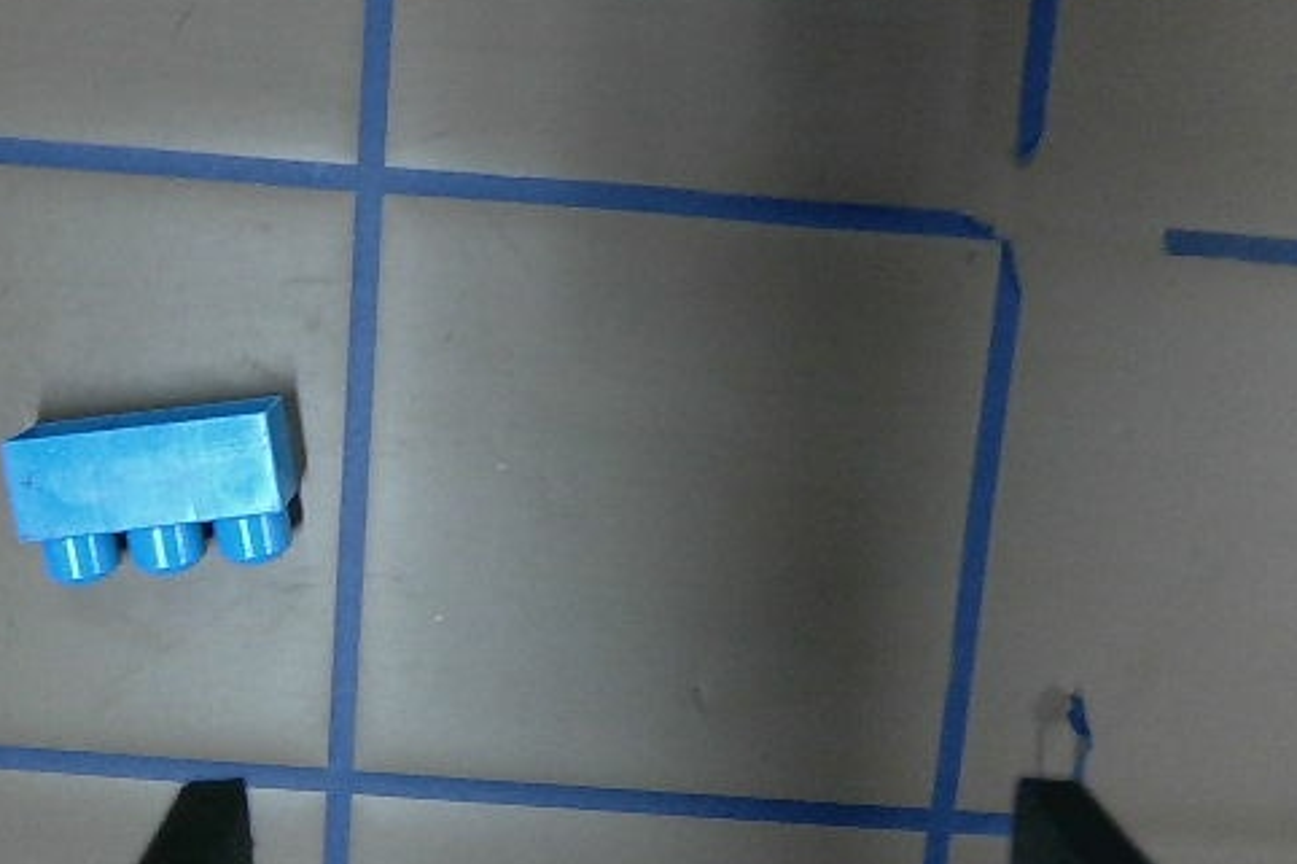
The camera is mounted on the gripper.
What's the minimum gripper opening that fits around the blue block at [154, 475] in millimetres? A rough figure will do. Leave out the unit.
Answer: 59
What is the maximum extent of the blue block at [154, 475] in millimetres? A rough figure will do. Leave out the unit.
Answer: 99
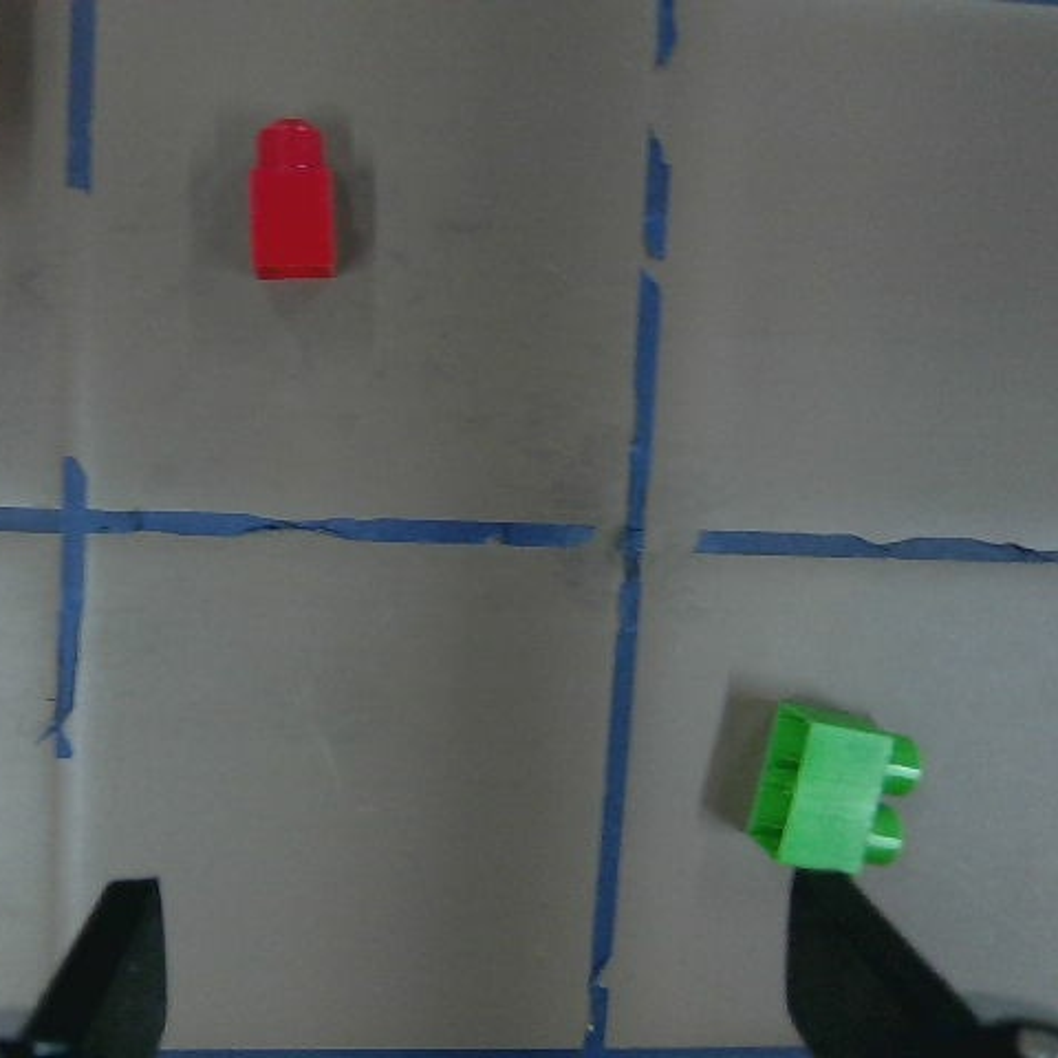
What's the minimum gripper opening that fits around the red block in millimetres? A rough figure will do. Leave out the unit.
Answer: 30
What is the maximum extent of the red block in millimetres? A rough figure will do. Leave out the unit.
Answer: 60
